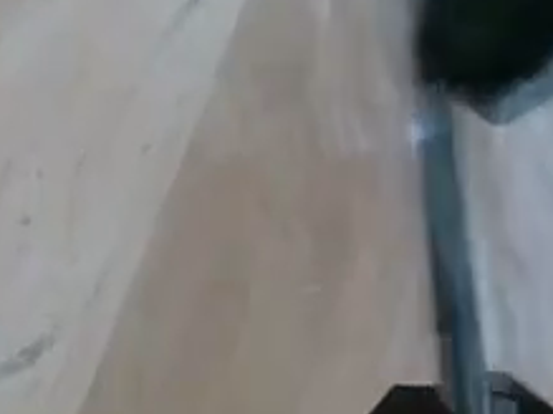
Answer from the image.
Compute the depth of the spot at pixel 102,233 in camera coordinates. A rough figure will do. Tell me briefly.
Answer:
I'd say 198 mm.
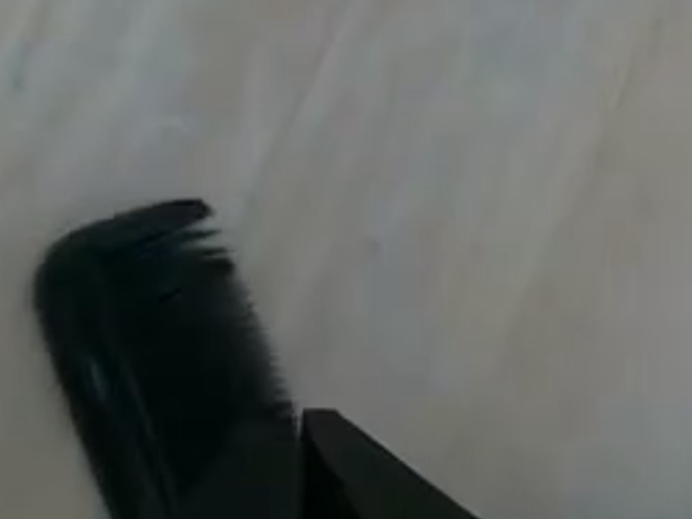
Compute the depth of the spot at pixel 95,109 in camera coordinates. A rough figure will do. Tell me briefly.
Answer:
I'd say 121 mm.
